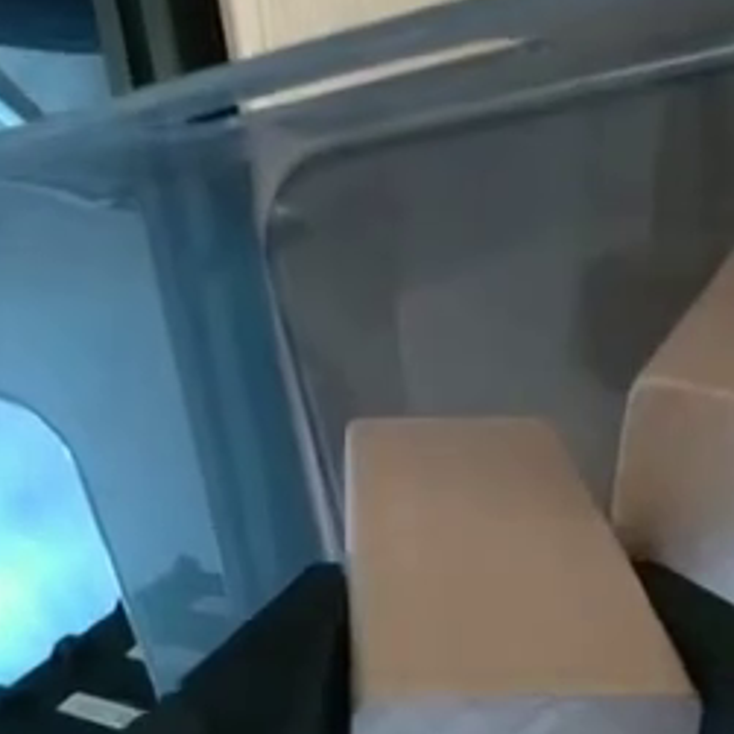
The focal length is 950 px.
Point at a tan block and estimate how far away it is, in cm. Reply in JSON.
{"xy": [504, 621], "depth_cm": 8.4}
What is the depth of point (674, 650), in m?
0.088
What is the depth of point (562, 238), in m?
0.159
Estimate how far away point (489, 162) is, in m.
0.161
